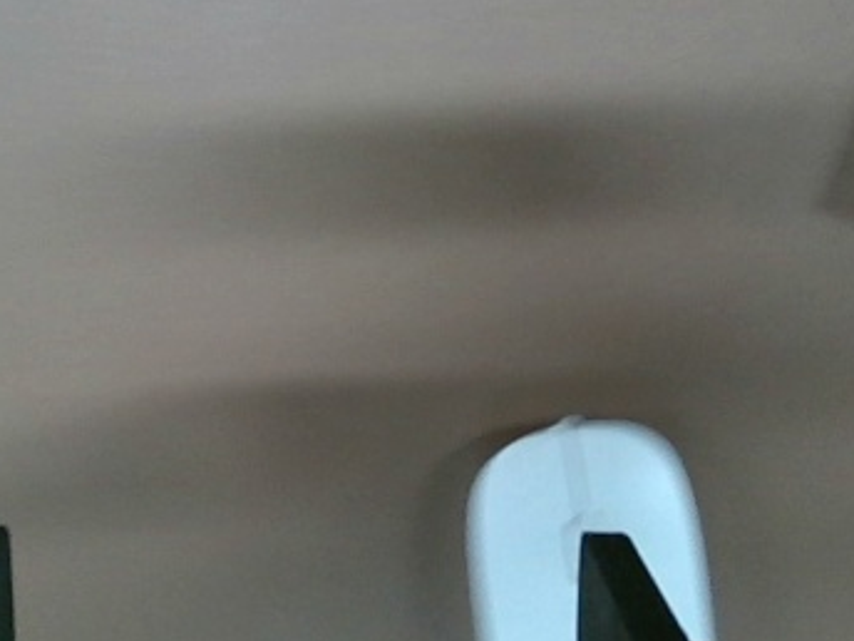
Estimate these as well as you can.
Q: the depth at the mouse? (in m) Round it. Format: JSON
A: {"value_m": 0.25}
